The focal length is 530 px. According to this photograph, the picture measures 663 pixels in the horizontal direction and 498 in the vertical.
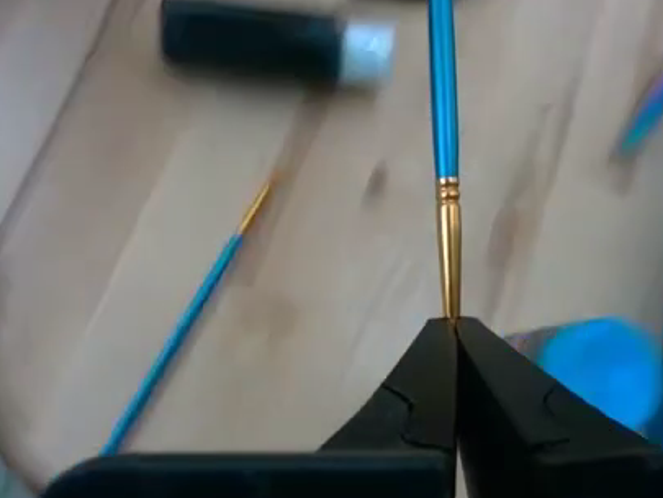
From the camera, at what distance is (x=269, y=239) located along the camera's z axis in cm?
24.2

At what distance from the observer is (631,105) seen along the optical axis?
27.0 cm

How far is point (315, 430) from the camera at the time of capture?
0.740ft

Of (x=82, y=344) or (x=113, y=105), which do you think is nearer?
(x=82, y=344)

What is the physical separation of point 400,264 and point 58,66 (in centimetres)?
17.7

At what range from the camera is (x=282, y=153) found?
0.25 metres

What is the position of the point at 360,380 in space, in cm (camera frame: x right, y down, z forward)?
(1.3, 5.7, 23.1)

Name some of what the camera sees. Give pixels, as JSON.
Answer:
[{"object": "thin blue-handled brush", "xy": [444, 77]}, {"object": "gold ferrule", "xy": [449, 258]}]

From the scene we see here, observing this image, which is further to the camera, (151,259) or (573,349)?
(151,259)

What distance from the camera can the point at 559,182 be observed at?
25.7 centimetres

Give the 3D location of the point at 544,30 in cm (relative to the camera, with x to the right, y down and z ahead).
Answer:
(11.7, -12.0, 27.6)

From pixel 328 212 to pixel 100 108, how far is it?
0.363 feet

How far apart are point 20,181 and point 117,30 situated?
81 mm

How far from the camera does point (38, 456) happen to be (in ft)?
0.72

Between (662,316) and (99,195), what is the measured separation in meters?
0.27

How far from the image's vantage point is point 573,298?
0.24 m

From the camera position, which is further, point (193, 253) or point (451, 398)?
point (193, 253)

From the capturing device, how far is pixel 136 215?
241 mm
